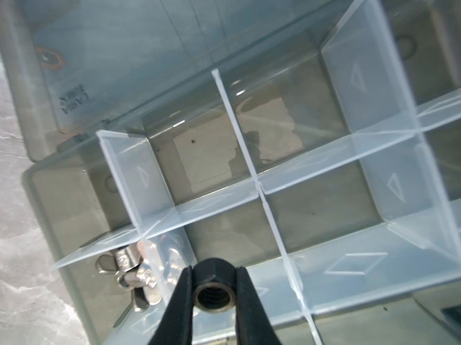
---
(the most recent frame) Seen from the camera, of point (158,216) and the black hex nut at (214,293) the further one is point (158,216).
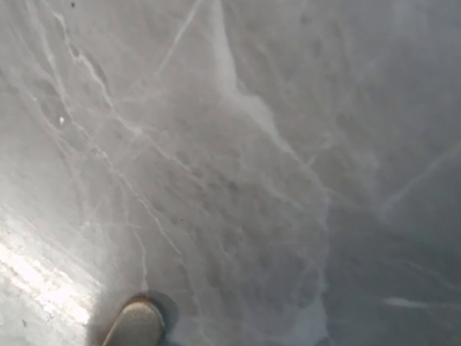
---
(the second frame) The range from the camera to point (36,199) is 8.2 centimeters.
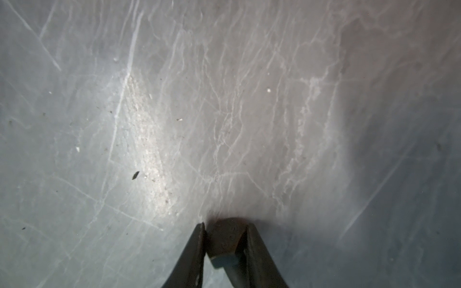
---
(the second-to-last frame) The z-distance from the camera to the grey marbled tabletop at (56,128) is 8.0 centimeters.
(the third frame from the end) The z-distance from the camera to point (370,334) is 16.5 centimeters.
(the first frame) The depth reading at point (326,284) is 11.8 centimeters.
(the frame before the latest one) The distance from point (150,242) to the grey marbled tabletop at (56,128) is 4.0 centimeters.
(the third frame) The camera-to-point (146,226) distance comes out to 10.4 centimeters.
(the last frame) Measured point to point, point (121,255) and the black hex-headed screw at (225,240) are 7.6 centimeters apart.
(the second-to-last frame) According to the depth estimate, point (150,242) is 8.7 centimeters from the camera.
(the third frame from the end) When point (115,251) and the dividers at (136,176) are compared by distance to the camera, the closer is the dividers at (136,176).
